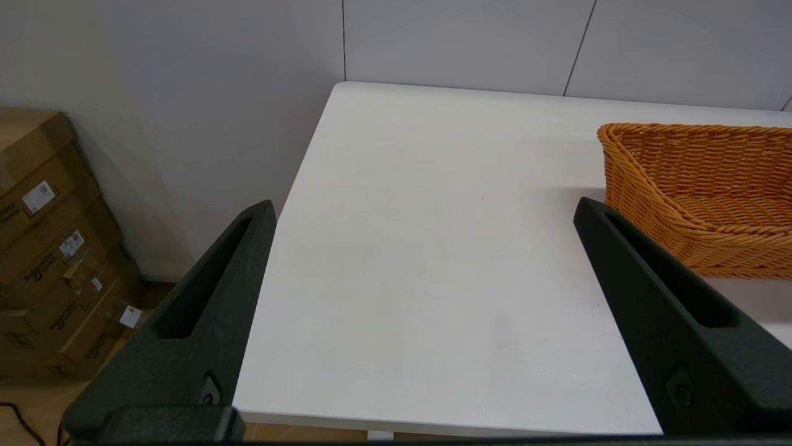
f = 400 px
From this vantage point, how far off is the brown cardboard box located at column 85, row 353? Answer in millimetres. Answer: 994
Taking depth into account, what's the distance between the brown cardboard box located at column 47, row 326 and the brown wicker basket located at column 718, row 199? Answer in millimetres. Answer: 1266
